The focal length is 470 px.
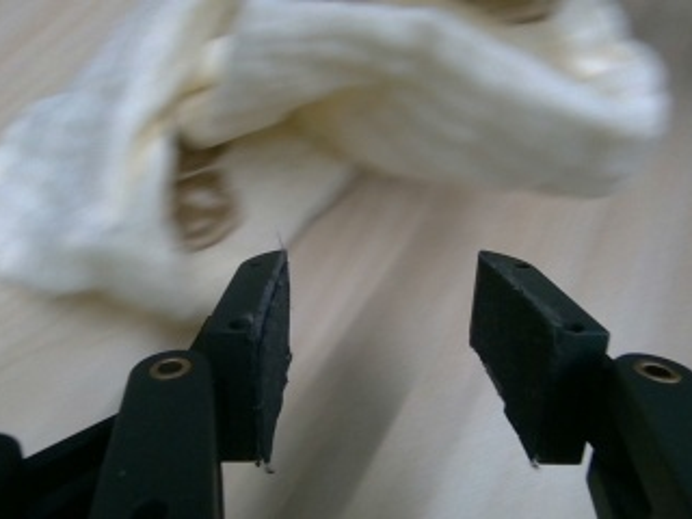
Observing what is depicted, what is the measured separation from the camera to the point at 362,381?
13.0 cm

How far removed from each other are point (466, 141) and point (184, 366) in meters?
0.07

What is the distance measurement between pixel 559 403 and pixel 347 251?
0.09 meters

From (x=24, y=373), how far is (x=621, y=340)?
169 millimetres

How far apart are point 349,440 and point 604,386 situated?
73 millimetres

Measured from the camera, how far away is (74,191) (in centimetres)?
11.3

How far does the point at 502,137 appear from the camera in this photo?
0.321 ft

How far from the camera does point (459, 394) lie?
13.1 cm

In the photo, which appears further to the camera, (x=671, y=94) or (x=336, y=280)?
(x=671, y=94)

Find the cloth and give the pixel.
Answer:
[424, 87]

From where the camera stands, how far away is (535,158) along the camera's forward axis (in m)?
0.10

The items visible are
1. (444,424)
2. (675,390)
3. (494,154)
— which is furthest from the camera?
(444,424)

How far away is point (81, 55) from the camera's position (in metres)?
0.17

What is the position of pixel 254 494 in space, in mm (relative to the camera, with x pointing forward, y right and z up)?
(115, -23, -58)

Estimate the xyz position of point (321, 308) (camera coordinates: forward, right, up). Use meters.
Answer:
(0.138, -0.007, -0.014)

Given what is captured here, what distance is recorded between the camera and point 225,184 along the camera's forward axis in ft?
0.44

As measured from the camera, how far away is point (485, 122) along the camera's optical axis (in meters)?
0.10

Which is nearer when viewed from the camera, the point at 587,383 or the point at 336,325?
the point at 587,383
